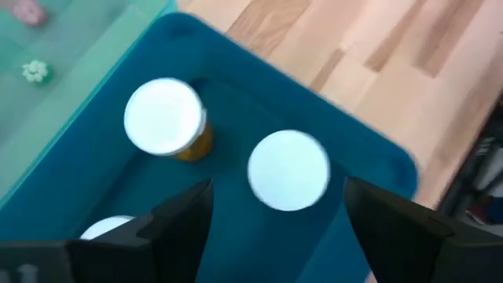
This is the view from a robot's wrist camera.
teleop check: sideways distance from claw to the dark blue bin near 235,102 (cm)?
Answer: Close to 2.7 cm to the left.
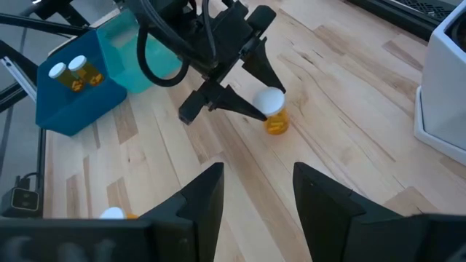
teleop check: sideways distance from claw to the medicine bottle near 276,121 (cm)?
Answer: Close to 4.9 cm to the right.
